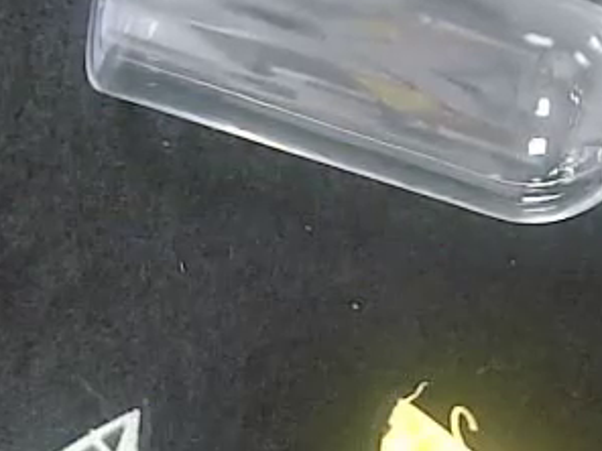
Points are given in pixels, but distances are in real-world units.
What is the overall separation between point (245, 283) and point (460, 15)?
62mm

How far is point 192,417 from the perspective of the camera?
0.17m

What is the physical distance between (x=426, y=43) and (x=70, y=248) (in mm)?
75

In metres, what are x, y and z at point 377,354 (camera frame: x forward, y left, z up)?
(0.181, -0.015, -0.025)

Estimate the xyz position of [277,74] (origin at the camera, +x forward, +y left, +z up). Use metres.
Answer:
(0.160, 0.004, 0.026)

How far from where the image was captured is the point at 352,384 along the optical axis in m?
0.18

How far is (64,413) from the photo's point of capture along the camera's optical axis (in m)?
0.17

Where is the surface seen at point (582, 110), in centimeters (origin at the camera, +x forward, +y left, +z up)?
(16.5, -4.8, 1.9)

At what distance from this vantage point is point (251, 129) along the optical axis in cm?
17.9

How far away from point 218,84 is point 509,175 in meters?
0.06

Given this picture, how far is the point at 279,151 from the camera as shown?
0.610ft

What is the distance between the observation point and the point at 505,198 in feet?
0.58

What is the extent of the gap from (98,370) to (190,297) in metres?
0.02

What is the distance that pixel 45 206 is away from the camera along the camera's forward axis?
0.575 feet

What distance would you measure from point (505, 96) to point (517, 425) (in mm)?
65

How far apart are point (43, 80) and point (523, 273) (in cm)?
10.2

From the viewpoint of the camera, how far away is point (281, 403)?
0.578 feet

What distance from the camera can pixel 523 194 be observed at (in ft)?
0.57
